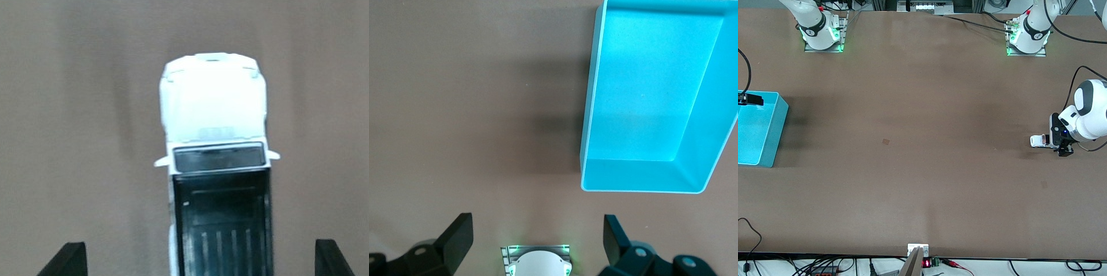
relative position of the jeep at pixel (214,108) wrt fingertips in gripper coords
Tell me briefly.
Roughly 0.004 m to the right, 0.057 m up and 0.025 m forward.
